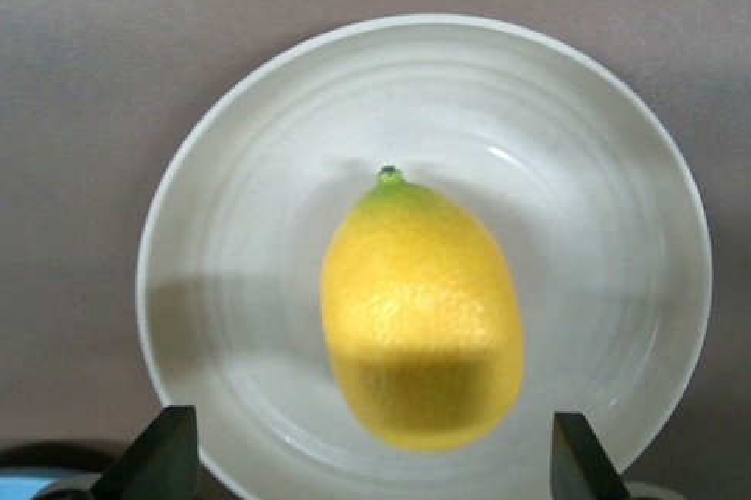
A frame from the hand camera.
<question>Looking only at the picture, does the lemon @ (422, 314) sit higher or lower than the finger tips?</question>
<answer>Higher</answer>
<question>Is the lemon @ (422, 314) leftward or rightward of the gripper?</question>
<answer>Right</answer>
